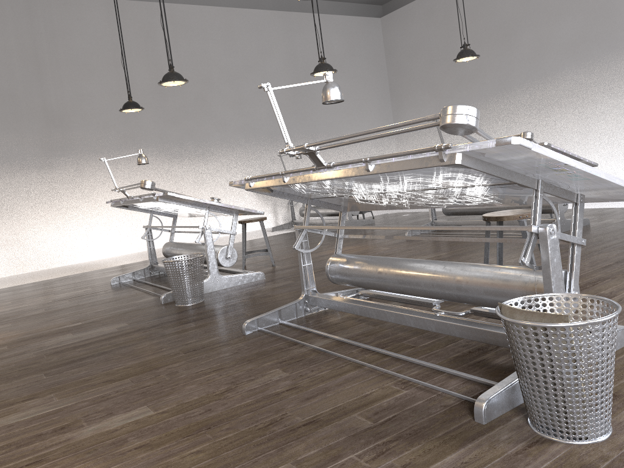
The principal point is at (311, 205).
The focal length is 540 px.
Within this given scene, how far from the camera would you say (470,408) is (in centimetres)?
188

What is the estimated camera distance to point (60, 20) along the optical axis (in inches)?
345

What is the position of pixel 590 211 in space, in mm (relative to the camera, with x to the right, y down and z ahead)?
(3442, 74, 6677)

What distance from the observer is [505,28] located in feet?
32.6

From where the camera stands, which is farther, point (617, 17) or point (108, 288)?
point (617, 17)

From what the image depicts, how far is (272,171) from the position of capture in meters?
10.9

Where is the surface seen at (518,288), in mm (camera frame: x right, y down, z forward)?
(868, 347, 2266)

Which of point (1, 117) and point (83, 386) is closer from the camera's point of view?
point (83, 386)

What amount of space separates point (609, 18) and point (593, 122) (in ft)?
5.28

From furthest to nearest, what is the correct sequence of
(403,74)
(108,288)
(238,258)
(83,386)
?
(403,74)
(238,258)
(108,288)
(83,386)

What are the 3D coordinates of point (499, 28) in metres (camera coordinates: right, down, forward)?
(3.49, -3.30, 10.04)

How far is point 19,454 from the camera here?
199 centimetres

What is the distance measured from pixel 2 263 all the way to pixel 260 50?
6013 millimetres

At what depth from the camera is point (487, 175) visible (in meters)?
2.11

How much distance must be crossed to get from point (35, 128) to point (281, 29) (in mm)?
5132

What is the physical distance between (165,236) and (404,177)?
787 centimetres

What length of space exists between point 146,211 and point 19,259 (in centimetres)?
357

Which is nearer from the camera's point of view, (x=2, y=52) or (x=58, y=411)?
(x=58, y=411)

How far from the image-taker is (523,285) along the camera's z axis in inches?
88.6

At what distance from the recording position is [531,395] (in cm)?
163

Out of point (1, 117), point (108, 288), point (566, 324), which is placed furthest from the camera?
point (1, 117)

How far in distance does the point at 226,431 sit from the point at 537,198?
144 cm

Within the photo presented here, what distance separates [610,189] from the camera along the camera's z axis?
2058 mm
